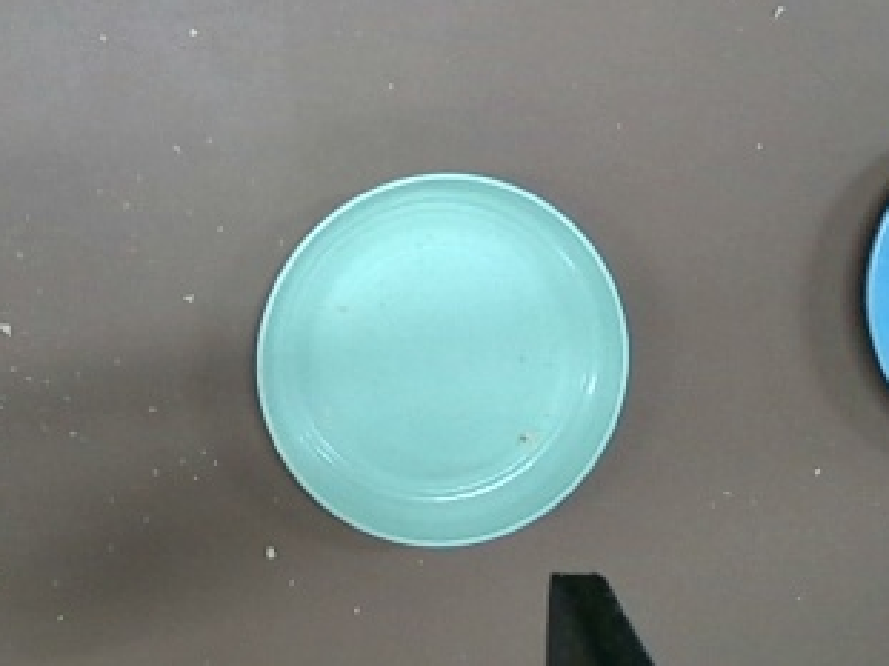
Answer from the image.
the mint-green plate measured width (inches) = 7.8
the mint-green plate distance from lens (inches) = 23.7
